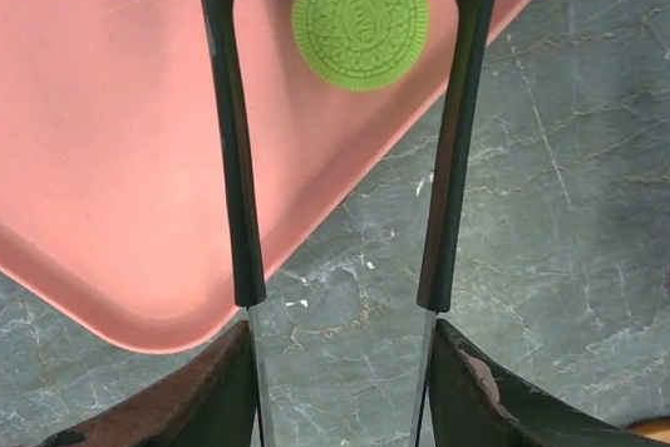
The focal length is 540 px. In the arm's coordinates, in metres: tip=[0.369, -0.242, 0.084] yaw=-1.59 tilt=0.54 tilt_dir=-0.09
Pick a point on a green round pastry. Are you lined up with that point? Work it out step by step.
Green round pastry: at (360, 9)
Where the gripper would land: (335, 251)
Gap right in the picture ~ 0.008 m
Gap up in the picture ~ 0.086 m
Picture right, in the arm's axes = (cos(yaw), sin(yaw)) = (cos(-1.59), sin(-1.59)) = (-0.019, -1.000)
Picture up, in the arm's axes = (-sin(yaw), cos(yaw)) = (1.000, -0.019)
Move = gap right * picture right + gap up * picture up = 0.008 * (-0.019, -1.000) + 0.086 * (1.000, -0.019) = (0.086, -0.010) m
Goal = tip + move = (0.369, -0.242) + (0.086, -0.010) = (0.455, -0.252) m
Length of the move = sqrt(0.086**2 + (-0.010)**2) = 0.087 m
Lined up (within 0.02 m)? 0.087 >= 0.02, so no
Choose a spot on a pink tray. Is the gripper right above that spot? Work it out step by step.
Pink tray: at (13, 94)
Where the gripper would land: (335, 251)
Gap right in the picture ~ -0.110 m
Gap up in the picture ~ 0.061 m
Picture right, in the arm's axes = (cos(yaw), sin(yaw)) = (cos(-1.59), sin(-1.59)) = (-0.019, -1.000)
Picture up, in the arm's axes = (-sin(yaw), cos(yaw)) = (1.000, -0.019)
Move = gap right * picture right + gap up * picture up = -0.110 * (-0.019, -1.000) + 0.061 * (1.000, -0.019) = (0.063, 0.109) m
Goal = tip + move = (0.369, -0.242) + (0.063, 0.109) = (0.432, -0.133) m
Length of the move = sqrt(0.063**2 + 0.109**2) = 0.126 m
Lined up (within 0.02 m)? 0.126 >= 0.02, so no
